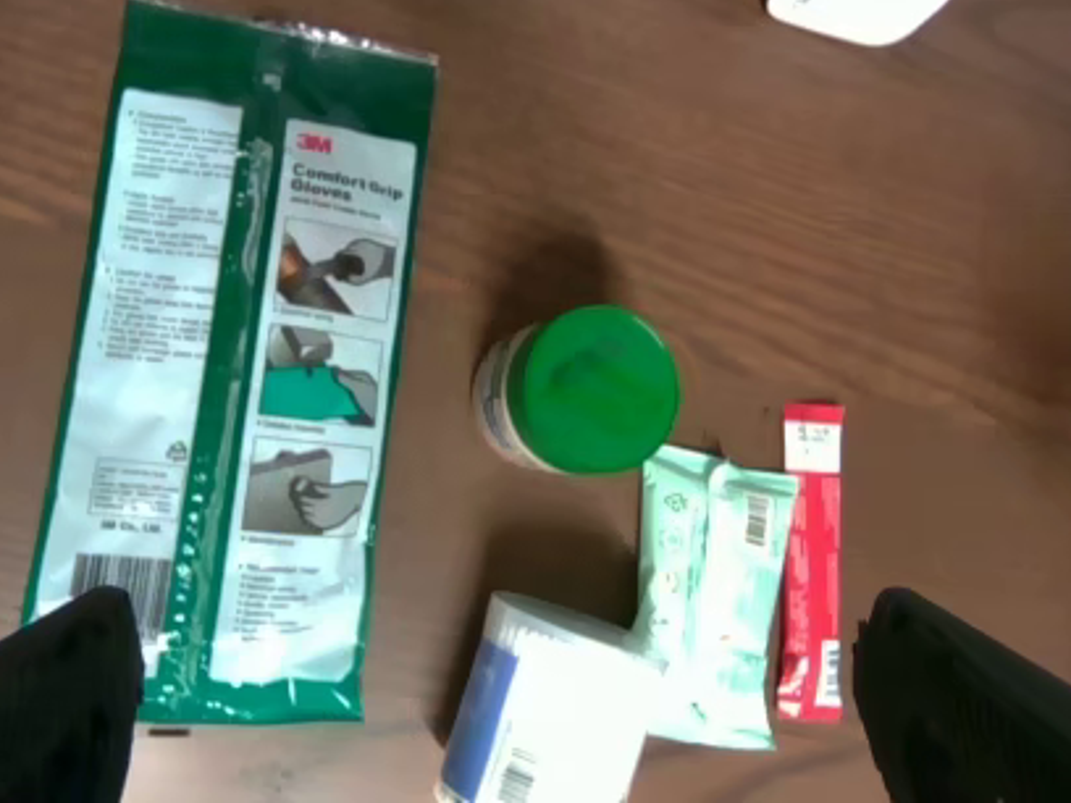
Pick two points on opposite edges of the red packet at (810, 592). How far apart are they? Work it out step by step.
True span ≈ 15.7 cm
Endpoints: (809, 720), (812, 405)
Span in the image = √((812 - 809)² + (720 - 405)²) = 315 px
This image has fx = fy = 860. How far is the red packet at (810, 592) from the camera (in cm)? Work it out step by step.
Depth = focal length · true span / span in the image = 860 · 15.7 / 315 = 42.9 cm
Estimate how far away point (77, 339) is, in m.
0.353
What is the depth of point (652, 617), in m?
0.388
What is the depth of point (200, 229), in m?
0.366
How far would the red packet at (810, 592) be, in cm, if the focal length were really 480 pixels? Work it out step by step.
Depth = focal length · true span / span in the image = 480 · 15.7 / 315 = 23.9 cm
